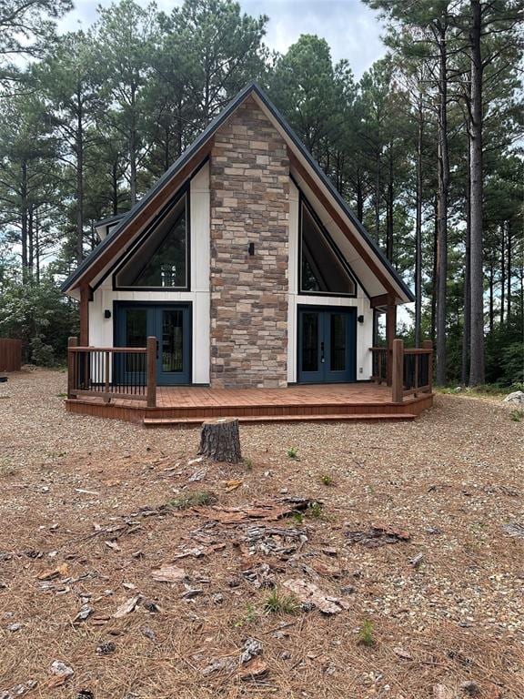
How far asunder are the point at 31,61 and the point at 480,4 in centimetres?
1561

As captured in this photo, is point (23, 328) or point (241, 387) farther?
point (23, 328)

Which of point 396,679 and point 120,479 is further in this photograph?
point 120,479

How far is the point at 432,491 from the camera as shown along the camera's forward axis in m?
4.18

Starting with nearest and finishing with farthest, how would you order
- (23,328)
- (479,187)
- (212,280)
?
(212,280), (479,187), (23,328)

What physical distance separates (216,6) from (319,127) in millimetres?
6379

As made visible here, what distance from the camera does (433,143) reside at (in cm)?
1873

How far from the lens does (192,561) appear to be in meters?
2.77

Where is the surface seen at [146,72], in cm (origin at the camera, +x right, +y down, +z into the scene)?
(-479, -1152, 1848)

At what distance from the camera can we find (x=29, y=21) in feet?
51.9

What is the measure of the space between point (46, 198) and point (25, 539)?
84.8 ft

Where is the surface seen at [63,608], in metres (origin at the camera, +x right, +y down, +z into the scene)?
(-1.03, 1.34, 2.29)

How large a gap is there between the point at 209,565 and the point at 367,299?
10020mm

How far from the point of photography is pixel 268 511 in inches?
137

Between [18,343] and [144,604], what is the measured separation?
711 inches

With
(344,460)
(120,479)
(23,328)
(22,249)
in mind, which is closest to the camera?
(120,479)

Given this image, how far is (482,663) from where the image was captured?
1956 millimetres

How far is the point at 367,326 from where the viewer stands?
11.8 meters

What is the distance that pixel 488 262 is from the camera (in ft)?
84.8

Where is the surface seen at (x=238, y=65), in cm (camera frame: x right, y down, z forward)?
(-94, -1152, 1806)

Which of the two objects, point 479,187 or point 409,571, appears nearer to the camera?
point 409,571

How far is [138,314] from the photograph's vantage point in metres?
10.5

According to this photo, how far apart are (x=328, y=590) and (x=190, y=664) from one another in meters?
0.89
